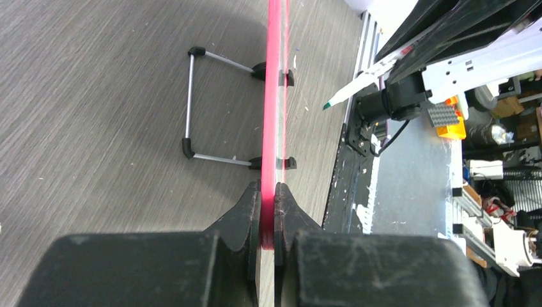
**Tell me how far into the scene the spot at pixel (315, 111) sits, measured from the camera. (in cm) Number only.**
51.3

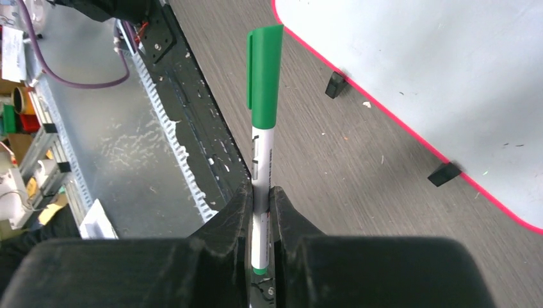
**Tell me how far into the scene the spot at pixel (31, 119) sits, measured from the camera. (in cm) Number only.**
237.0

